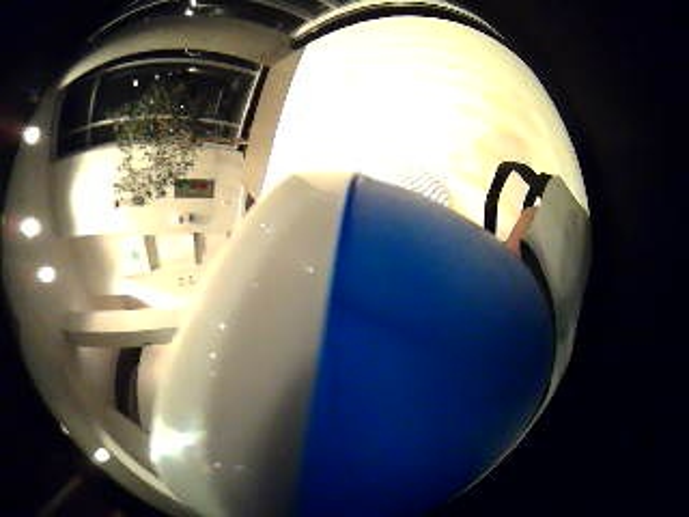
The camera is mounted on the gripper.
The distance from the camera to the spot at (x=229, y=233) is 3.2 metres.
The spot at (x=225, y=173) lies at roughly 2.6 metres from the camera.
The spot at (x=214, y=188) sits 2.6 metres from the camera.
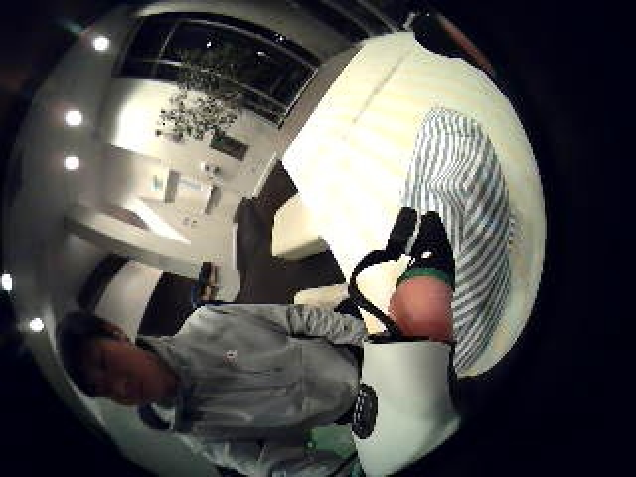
The distance from the camera to the spot at (x=227, y=167) is 2.8 metres.
The spot at (x=211, y=277) lies at roughly 2.3 metres from the camera.
The spot at (x=309, y=158) sits 0.6 metres from the camera.
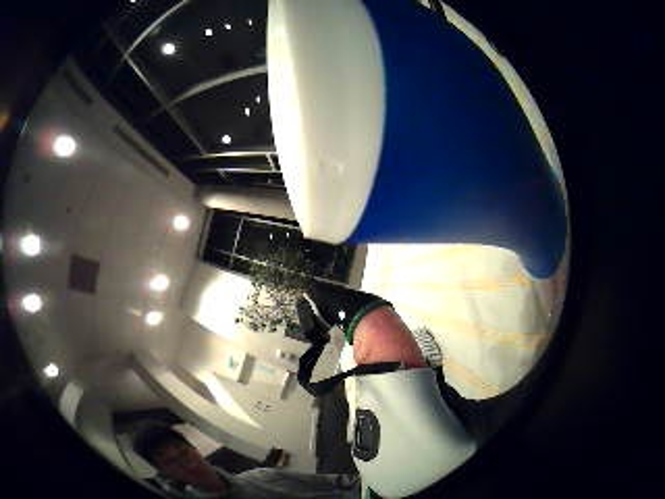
The distance from the camera to the spot at (x=287, y=350) is 2.7 metres.
The spot at (x=204, y=348) lies at roughly 2.9 metres from the camera.
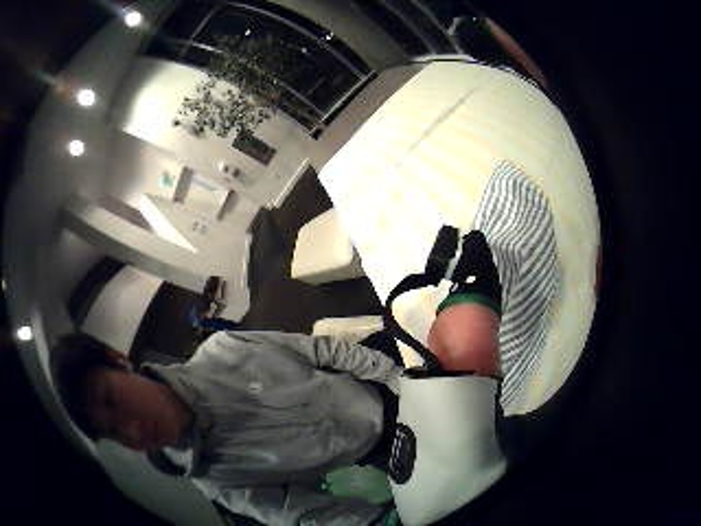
The distance from the camera to the spot at (x=364, y=356) is 0.4 metres.
The spot at (x=362, y=393) lies at roughly 0.4 metres from the camera.
